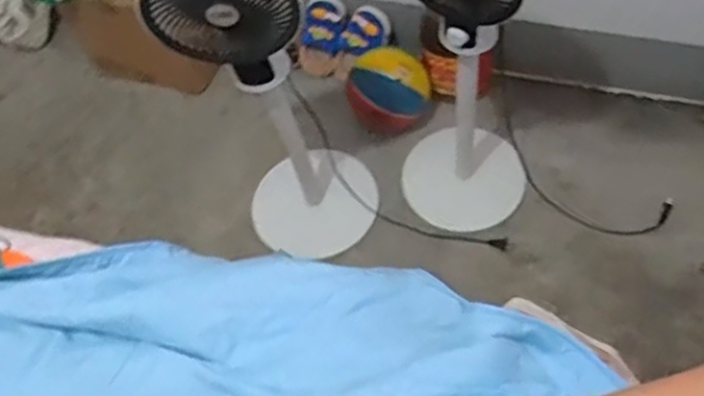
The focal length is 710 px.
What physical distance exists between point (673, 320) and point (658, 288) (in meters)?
0.075

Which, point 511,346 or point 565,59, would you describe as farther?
point 565,59

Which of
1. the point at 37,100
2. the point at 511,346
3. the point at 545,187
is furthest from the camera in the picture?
the point at 37,100

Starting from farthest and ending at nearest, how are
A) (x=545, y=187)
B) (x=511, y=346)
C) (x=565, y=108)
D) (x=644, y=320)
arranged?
(x=565, y=108), (x=545, y=187), (x=644, y=320), (x=511, y=346)

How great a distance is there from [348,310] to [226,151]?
32.84 inches

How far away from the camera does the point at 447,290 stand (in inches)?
40.29

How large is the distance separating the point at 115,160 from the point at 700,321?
146.5 cm

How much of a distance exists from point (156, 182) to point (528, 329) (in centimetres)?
119.3

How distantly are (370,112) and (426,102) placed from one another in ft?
0.637

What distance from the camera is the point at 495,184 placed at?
1648mm

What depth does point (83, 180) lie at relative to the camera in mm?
1867

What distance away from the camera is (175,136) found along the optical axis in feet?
6.385

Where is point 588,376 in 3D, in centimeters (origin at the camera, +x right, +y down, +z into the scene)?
(29.2, 21.9, 86.5)

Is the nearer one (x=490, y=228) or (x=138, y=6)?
(x=138, y=6)

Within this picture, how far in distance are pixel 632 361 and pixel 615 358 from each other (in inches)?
18.28

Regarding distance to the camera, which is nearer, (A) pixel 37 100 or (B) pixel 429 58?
(B) pixel 429 58

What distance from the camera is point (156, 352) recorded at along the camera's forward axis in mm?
958

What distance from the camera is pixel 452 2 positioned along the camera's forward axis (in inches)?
44.82

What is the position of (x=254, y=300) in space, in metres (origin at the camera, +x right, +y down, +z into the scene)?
(-0.126, 0.134, 0.982)

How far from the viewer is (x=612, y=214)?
1.605 m

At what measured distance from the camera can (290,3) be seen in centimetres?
103.8

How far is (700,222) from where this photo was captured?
1567mm

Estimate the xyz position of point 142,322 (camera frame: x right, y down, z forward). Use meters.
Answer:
(-0.262, 0.156, 0.960)
